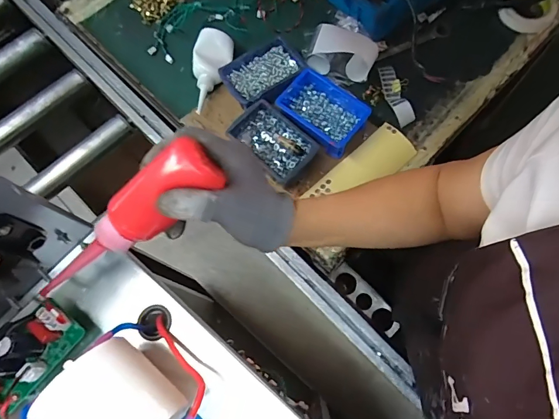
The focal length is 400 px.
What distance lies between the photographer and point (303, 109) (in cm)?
73.2

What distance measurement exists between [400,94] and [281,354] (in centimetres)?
51.4

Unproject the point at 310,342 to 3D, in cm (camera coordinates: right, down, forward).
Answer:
(5.2, 21.8, 64.8)

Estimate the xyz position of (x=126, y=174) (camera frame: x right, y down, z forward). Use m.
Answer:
(-0.438, -0.102, 1.187)

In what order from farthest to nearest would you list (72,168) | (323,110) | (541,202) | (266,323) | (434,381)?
1. (72,168)
2. (323,110)
3. (266,323)
4. (434,381)
5. (541,202)

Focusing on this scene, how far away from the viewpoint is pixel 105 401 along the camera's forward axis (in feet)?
0.895

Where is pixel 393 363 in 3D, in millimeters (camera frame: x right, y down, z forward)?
(183, 247, 619)

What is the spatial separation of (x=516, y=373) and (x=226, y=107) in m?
0.648

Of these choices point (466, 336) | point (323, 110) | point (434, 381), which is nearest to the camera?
point (466, 336)

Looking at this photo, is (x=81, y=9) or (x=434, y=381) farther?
(x=81, y=9)

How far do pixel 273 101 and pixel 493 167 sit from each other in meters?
0.469

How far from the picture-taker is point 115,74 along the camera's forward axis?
829 millimetres

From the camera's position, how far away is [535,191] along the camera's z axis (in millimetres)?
234

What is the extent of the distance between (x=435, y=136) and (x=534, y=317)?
1.814ft

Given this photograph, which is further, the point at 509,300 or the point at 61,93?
the point at 61,93

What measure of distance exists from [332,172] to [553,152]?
474mm

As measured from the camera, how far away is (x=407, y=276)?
27.00 inches

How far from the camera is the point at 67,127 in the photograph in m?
1.561

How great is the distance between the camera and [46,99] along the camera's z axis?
84.8cm

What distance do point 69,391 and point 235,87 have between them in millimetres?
577

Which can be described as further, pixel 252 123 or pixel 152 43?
pixel 152 43

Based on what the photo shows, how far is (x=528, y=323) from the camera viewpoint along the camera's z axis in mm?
228

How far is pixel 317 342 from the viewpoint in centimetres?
64.7
